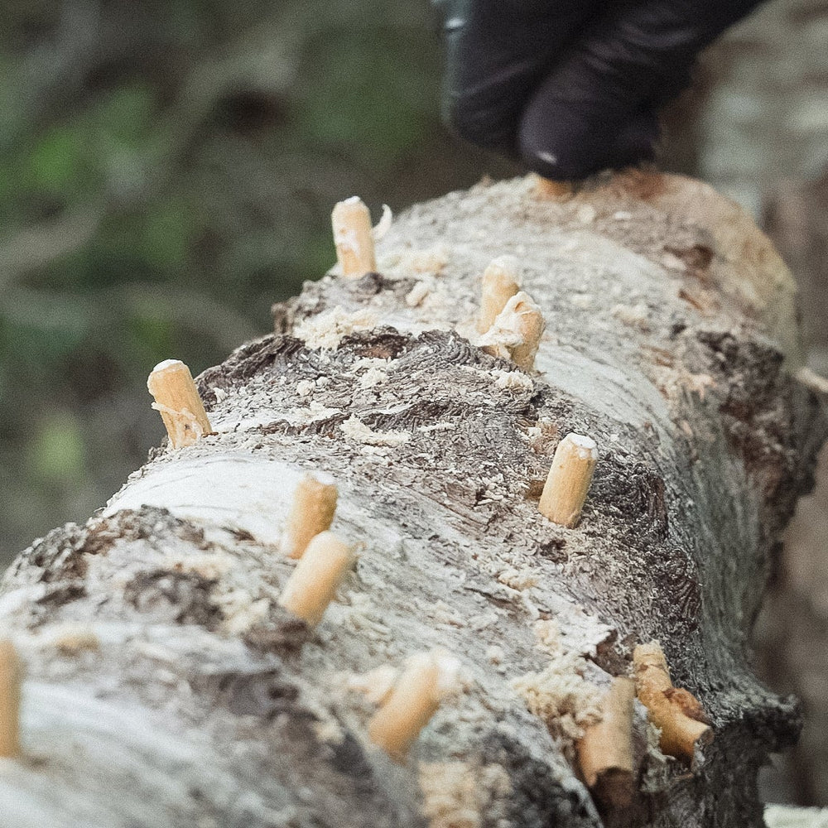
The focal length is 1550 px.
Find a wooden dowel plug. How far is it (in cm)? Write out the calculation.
Pixel: (610, 748)
Edge pixels: (605, 804), (618, 678)
Span in pixels = √((618 − 605)² + (804 − 678)²) = 127 px
Actual span ≈ 2.0 cm
Depth = focal length × actual span / span in pixels = 1550 × 2.0 / 127 = 24.4 cm
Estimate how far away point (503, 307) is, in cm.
32.0
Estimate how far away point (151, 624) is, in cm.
22.1
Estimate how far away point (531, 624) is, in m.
0.26
